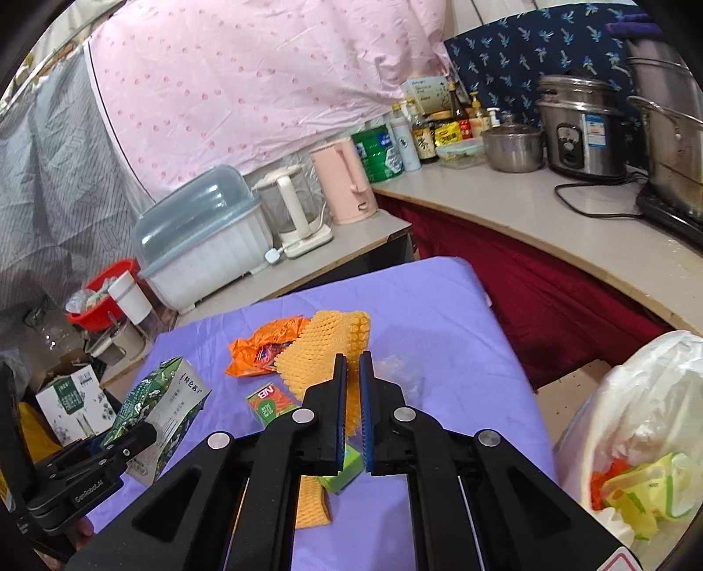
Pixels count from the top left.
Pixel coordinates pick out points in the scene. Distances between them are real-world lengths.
Kindly provide the distance between pixel column 357, row 122 and pixel column 414, row 125. No need to be exact.
Answer:
~8 in
Kindly provide the distance between pixel column 381, row 326 and pixel column 255, row 367. No need to be exact.
Answer:
~7 in
Kindly provide the distance between pixel column 228, row 110 and pixel column 344, row 514. No need to be exact.
Answer:
~38 in
